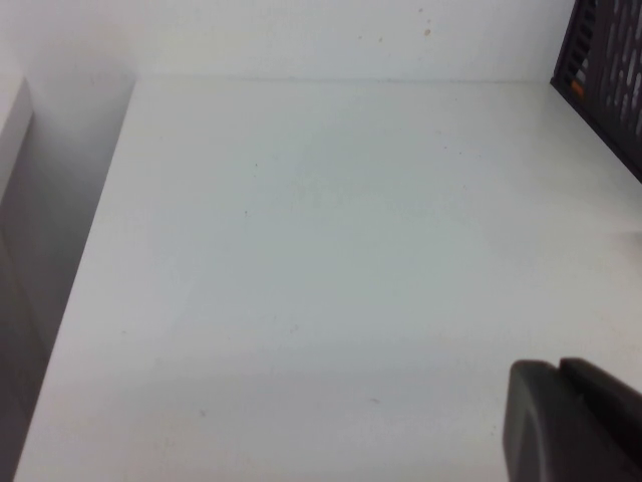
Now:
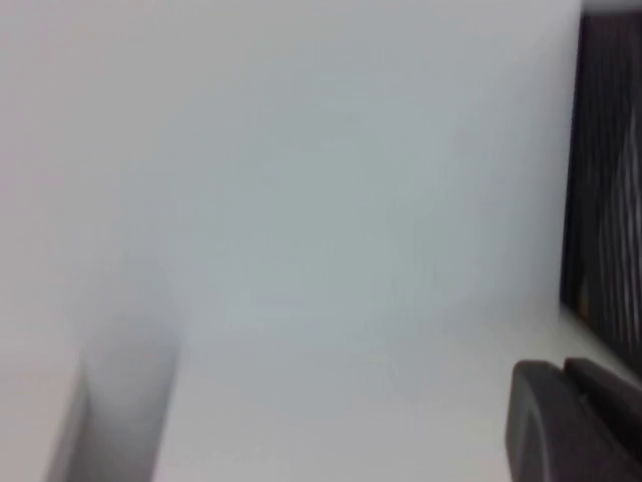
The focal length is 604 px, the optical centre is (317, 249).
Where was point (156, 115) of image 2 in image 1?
out of view
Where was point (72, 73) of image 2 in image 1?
out of view
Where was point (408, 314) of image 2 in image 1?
[391, 84]
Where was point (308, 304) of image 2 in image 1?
[283, 60]
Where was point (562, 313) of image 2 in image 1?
[553, 98]
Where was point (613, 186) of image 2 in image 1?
out of view
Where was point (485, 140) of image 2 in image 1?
out of view
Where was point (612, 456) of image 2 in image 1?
on the gripper
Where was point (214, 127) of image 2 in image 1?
out of view
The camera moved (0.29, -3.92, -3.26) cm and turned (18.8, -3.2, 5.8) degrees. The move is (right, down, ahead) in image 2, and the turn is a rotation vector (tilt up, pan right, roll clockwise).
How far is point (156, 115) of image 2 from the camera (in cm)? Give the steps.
Match in image 1: out of view, so can't triangulate
Depth ~ 53.3 cm
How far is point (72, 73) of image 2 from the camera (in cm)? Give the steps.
Match in image 1: out of view, so can't triangulate
Depth ~ 51.3 cm
